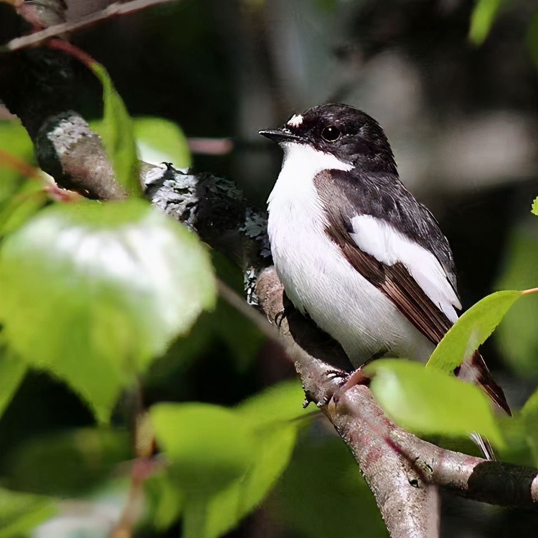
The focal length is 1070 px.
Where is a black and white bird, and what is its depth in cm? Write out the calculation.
Pixel: (358, 242)
Edges: (296, 115), (502, 407)
Span in pixels = sqrt((502 - 296)^2 + (407 - 115)^2) = 357 px
Real span ≈ 11.2 cm
Distance = focal length * real span / span in pixels = 1070 * 11.2 / 357 = 33.6 cm
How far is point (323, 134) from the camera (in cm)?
36.3
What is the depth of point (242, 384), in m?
0.317
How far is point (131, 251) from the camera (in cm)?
19.6
